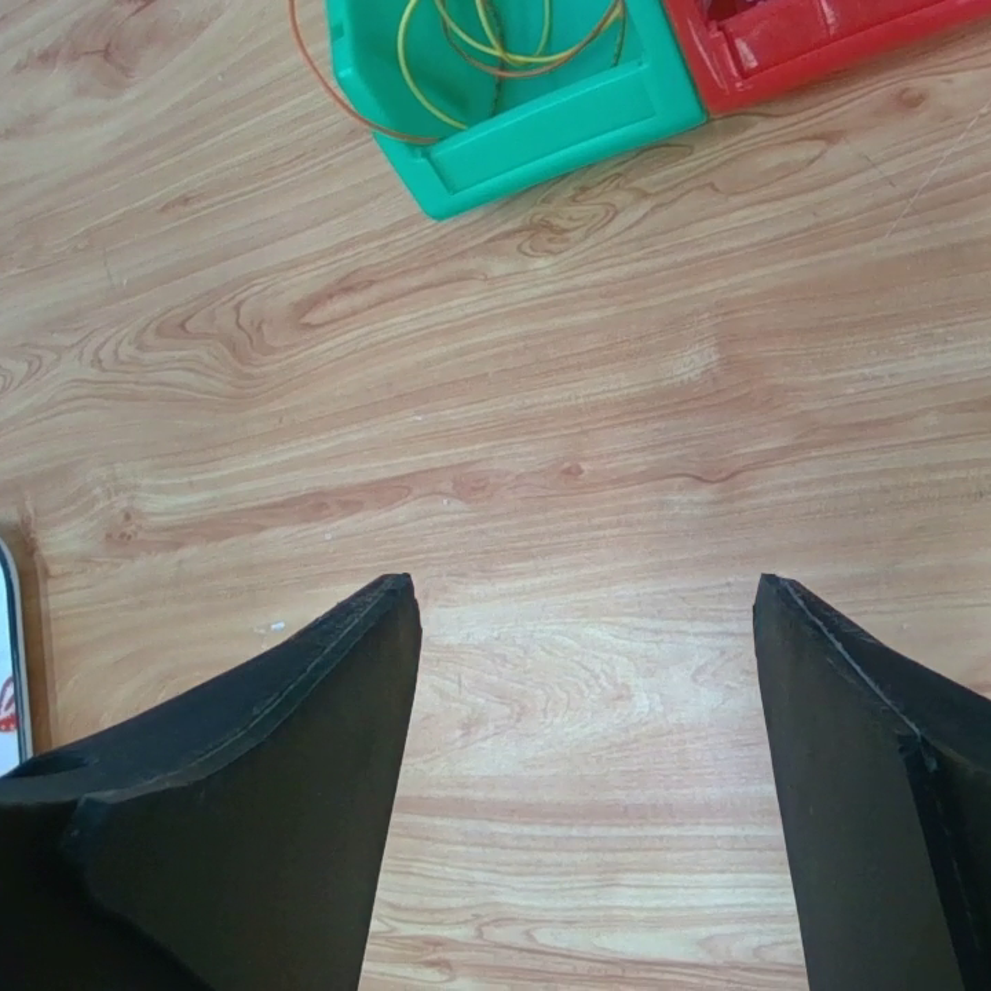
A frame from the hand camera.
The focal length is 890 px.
- Does the red bin seen at (759, 43) lie left or right of the jaws?
- Right
- How deep is the red bin seen at (759, 43) relative to the fingertips, in the gripper's pointing direction?
- Roughly 21.7 cm
